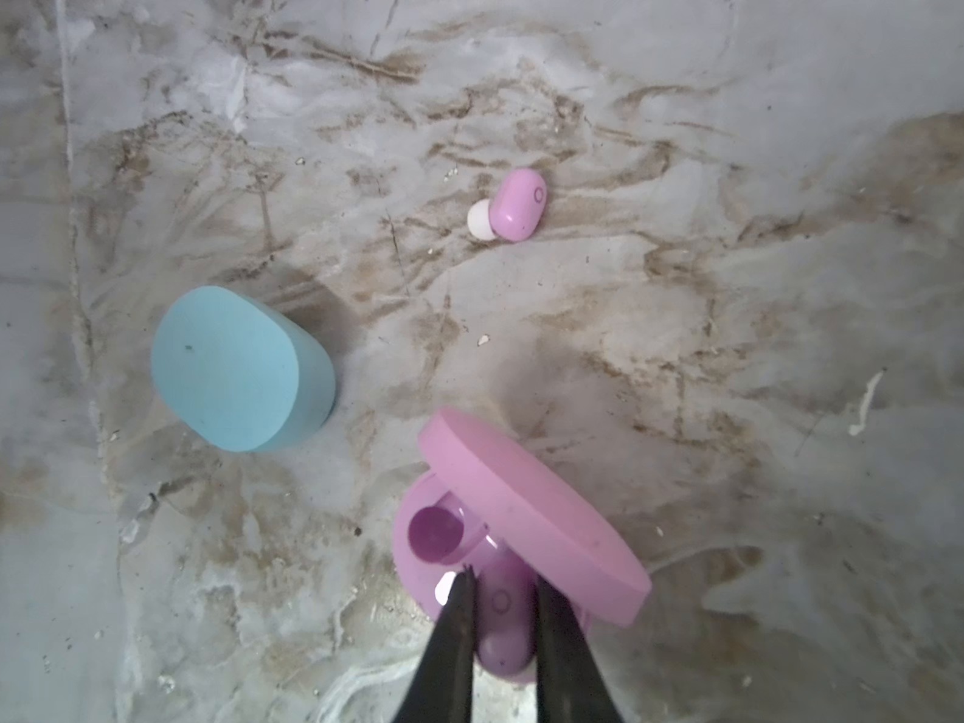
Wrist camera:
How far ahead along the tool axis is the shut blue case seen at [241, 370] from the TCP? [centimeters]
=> 5 centimeters
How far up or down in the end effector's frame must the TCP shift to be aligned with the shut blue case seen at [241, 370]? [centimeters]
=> up by 3 centimeters
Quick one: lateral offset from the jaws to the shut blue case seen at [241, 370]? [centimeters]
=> left by 8 centimeters
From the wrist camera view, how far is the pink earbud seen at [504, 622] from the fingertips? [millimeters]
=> 12 millimeters
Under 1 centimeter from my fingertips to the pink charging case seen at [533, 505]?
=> no
